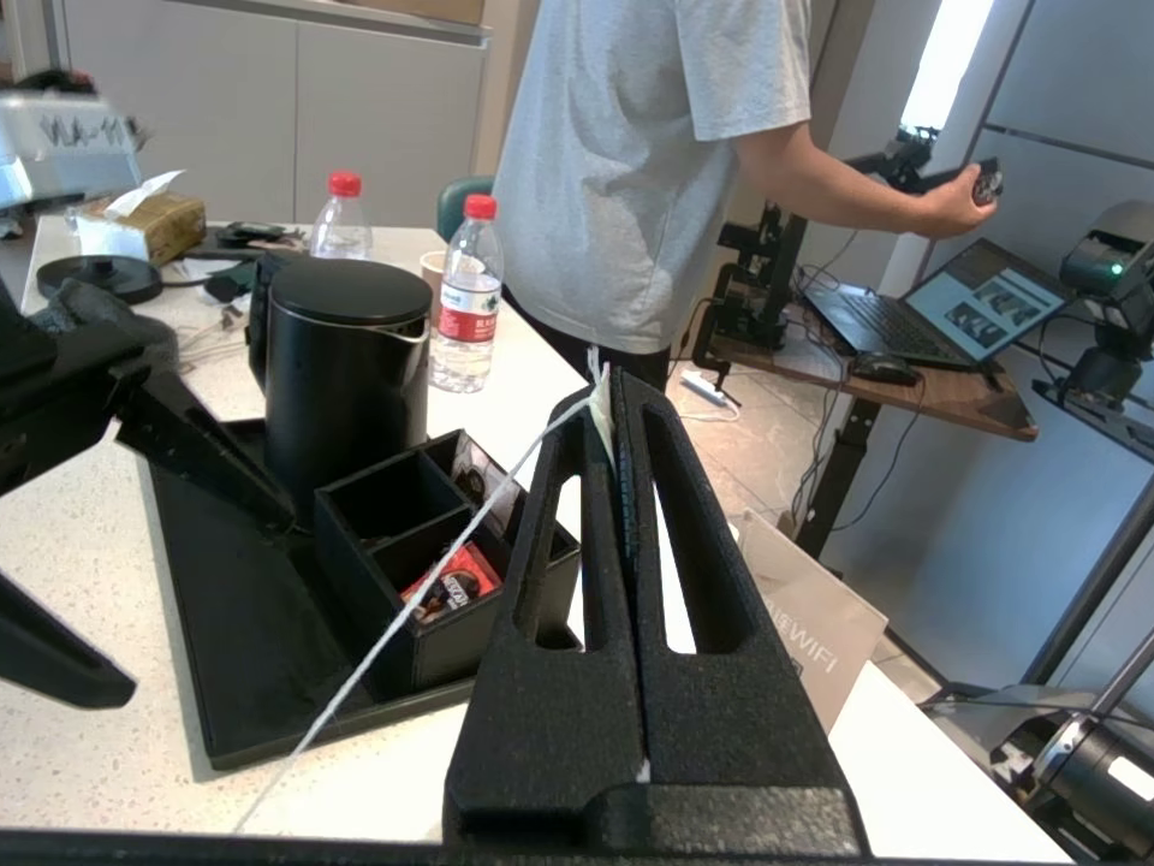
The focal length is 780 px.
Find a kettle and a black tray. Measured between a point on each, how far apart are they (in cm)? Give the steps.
Kettle: pixel (348, 372), depth ≈ 55.3 cm
Black tray: pixel (256, 650), depth ≈ 50.5 cm
Offset in the image plane ≈ 19.1 cm
Depth offset = 55.3 - 50.5 = 4.8 cm
Total distance = √(offset in the image plane² + depth offset²) = √(19.1² + 4.8²) = 19.7 cm
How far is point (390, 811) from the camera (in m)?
0.431
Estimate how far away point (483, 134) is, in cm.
230.2
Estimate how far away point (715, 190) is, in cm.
105.5
